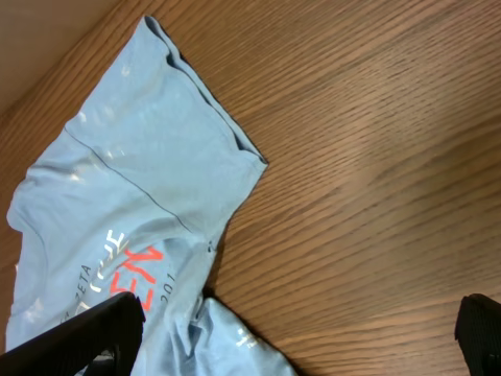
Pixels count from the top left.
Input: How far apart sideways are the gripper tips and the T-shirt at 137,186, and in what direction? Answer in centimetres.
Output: 17.9 centimeters to the left
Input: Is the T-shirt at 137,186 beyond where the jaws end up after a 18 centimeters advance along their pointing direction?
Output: yes
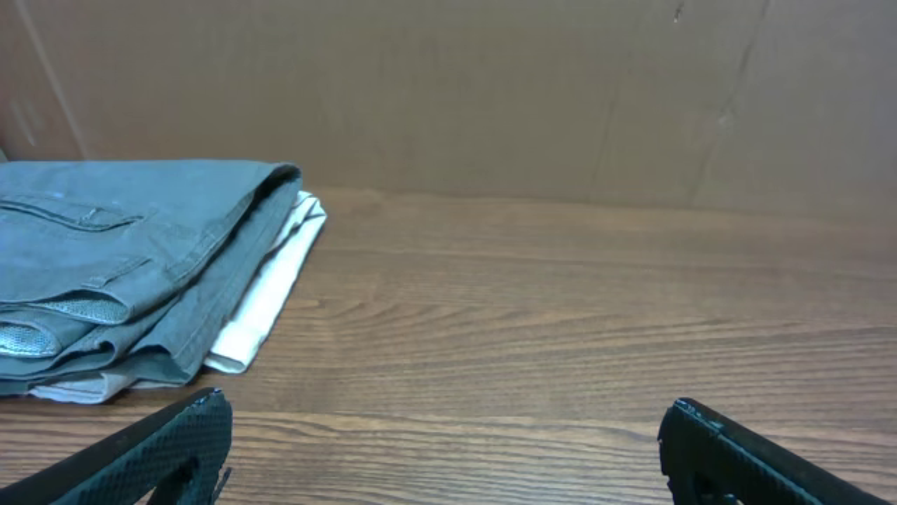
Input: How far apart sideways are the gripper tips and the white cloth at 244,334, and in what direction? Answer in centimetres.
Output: 15.1 centimeters to the left
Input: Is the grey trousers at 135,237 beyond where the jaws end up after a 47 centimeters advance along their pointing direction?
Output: no
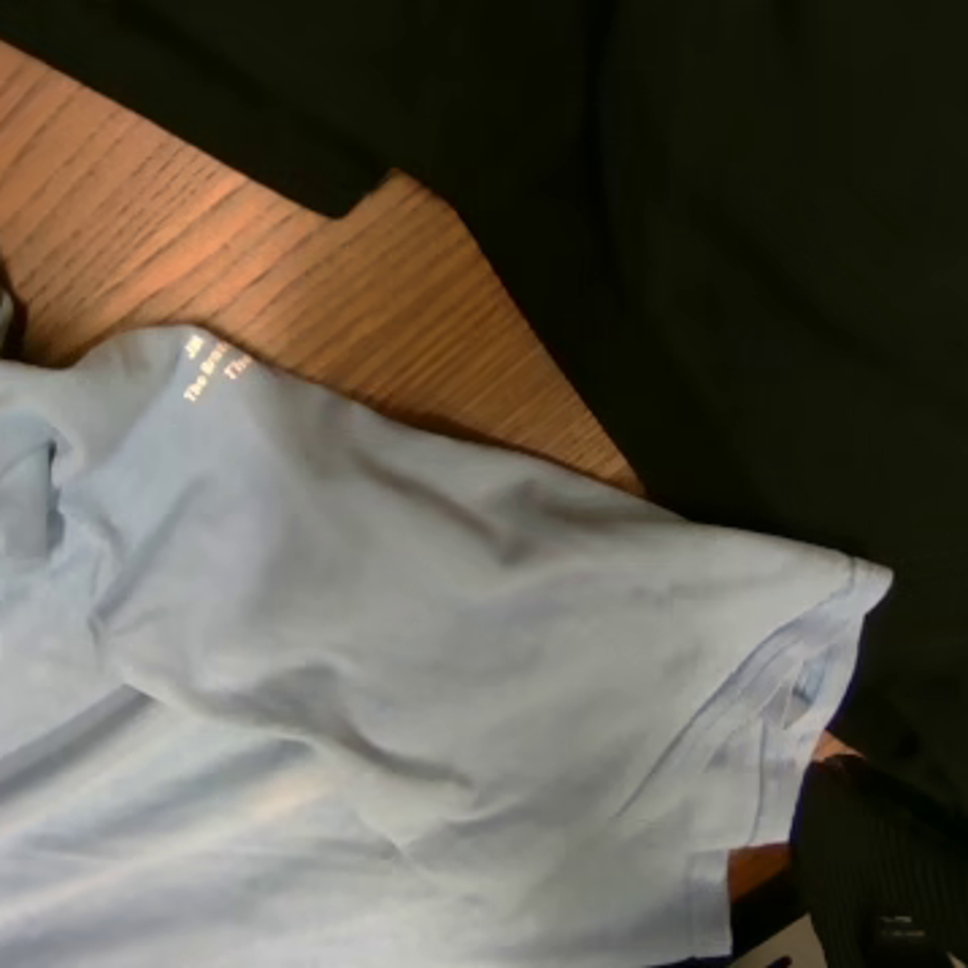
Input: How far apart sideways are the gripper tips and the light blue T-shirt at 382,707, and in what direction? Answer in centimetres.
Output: 0.2 centimeters to the left
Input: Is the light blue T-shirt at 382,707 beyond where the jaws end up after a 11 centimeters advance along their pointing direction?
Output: yes
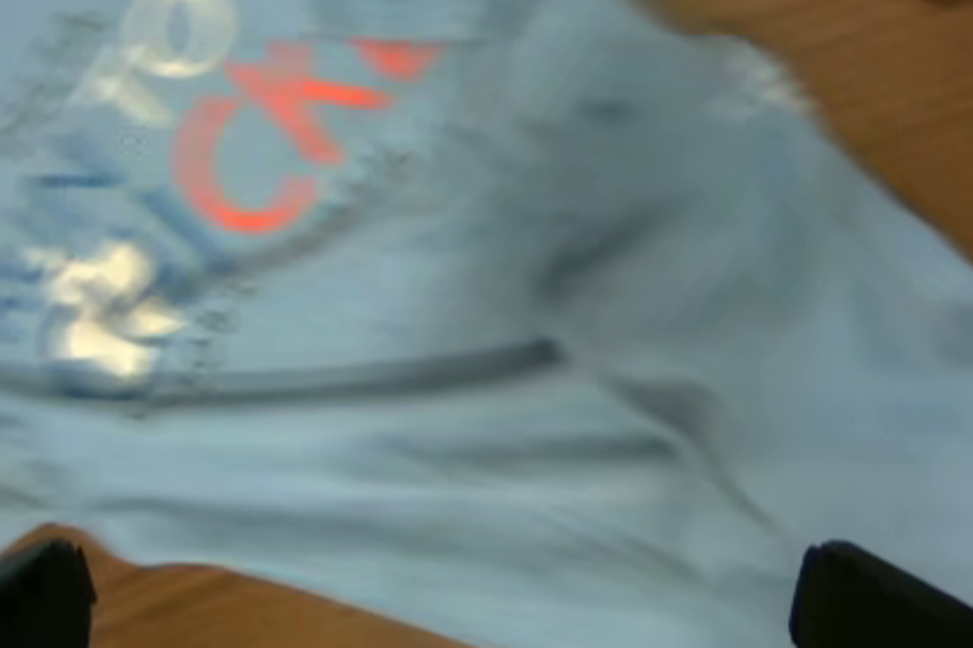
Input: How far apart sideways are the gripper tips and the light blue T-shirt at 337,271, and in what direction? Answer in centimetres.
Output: 4.8 centimeters to the left
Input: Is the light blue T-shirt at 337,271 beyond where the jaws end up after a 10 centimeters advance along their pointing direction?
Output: yes
